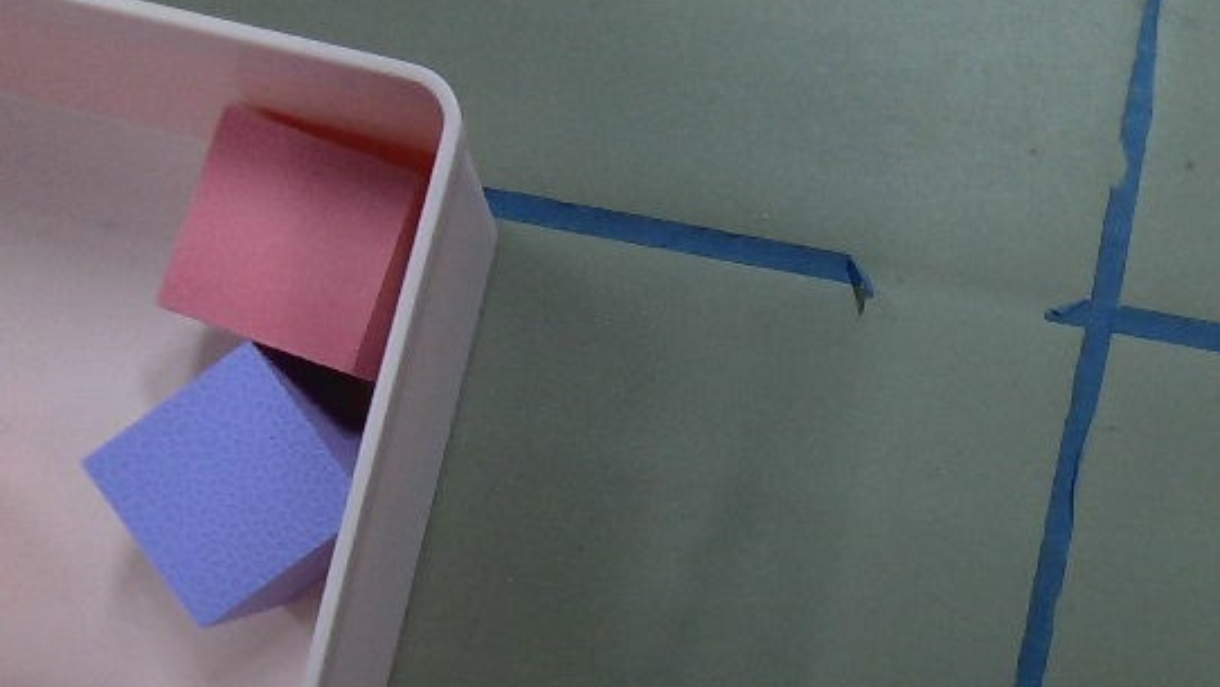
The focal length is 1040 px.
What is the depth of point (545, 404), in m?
0.36
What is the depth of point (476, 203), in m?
0.32
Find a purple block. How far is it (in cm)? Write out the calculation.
Location: (230, 480)
Edges: (149, 558), (336, 421)
Span in the image = √((336 − 149)² + (558 − 421)²) = 232 px
Actual span ≈ 6.5 cm
Depth = focal length × actual span / span in the image = 1040 × 6.5 / 232 = 29.1 cm
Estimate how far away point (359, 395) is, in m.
0.35
